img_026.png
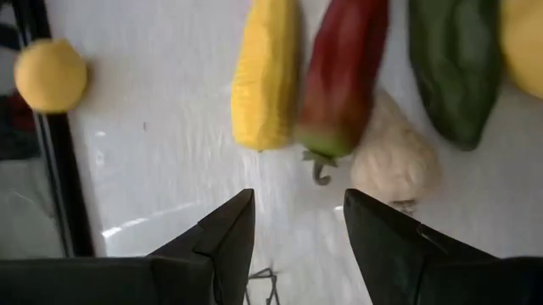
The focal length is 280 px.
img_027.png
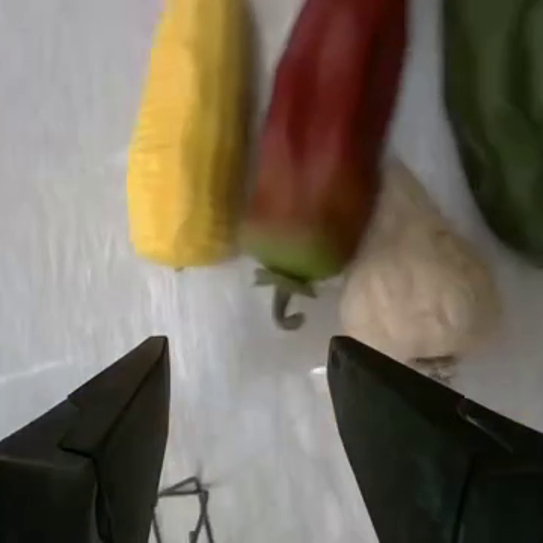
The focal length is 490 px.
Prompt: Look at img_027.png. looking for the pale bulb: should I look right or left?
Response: right

